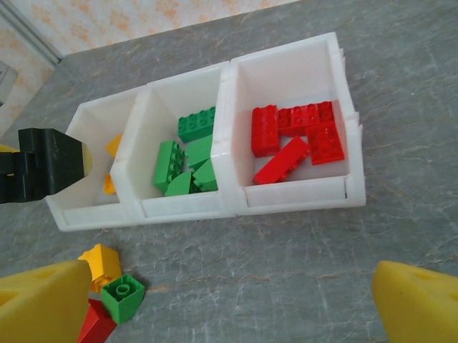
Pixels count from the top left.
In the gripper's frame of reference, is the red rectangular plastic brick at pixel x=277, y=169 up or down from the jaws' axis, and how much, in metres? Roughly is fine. 0.05 m down
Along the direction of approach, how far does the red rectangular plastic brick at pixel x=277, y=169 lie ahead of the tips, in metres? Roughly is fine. 0.18 m
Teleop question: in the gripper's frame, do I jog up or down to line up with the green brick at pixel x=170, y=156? Down
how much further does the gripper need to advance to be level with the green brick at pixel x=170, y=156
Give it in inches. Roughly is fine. 10 in
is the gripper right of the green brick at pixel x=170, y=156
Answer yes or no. Yes
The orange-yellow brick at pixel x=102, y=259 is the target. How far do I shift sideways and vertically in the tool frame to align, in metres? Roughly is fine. 0.14 m left, 0.15 m down
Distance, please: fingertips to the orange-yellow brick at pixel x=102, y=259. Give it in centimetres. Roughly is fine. 27 cm
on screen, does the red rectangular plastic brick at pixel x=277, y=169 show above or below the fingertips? Above
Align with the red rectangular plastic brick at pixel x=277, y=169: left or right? Right
